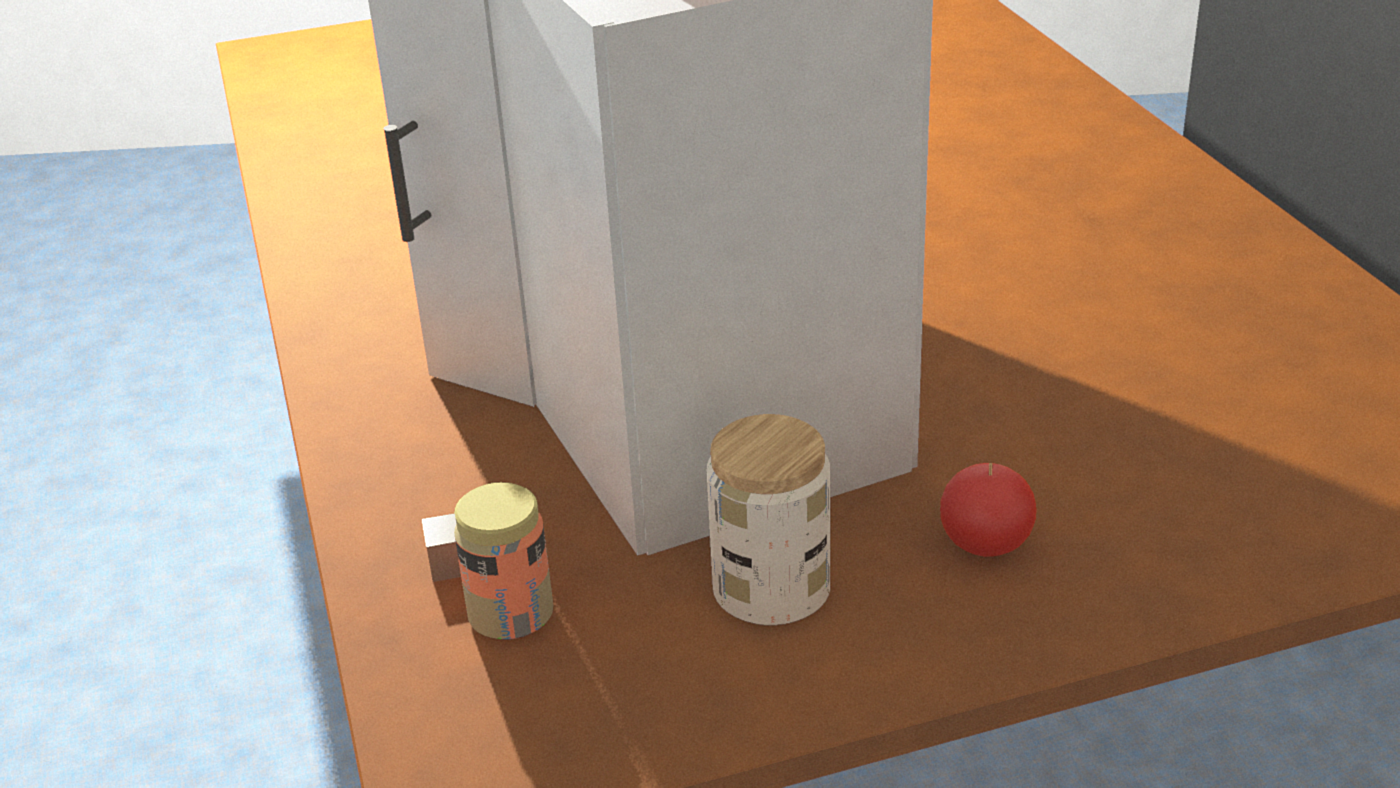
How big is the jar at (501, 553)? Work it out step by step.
True size ~ 11.6 cm
Endpoints: (491, 484), (515, 637)
Apparent size = sqrt((515 - 491)**2 + (637 - 484)**2) = 155 px
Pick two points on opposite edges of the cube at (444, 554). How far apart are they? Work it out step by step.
True size ~ 4.9 cm
Endpoints: (438, 517), (448, 578)
Apparent size = sqrt((448 - 438)**2 + (578 - 517)**2) = 62 px
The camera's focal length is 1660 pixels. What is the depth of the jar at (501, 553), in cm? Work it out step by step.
Depth = focal length * true size / apparent size = 1660 * 11.6 / 155 = 124.2 cm
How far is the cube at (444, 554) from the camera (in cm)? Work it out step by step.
Depth = focal length * true size / apparent size = 1660 * 4.9 / 62 = 131.2 cm
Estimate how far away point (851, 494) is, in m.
1.372
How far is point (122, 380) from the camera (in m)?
3.101
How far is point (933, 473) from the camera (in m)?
1.391
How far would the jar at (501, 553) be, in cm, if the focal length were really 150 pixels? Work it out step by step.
Depth = focal length * true size / apparent size = 150 * 11.6 / 155 = 11.2 cm
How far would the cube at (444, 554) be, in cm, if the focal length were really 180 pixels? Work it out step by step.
Depth = focal length * true size / apparent size = 180 * 4.9 / 62 = 14.2 cm
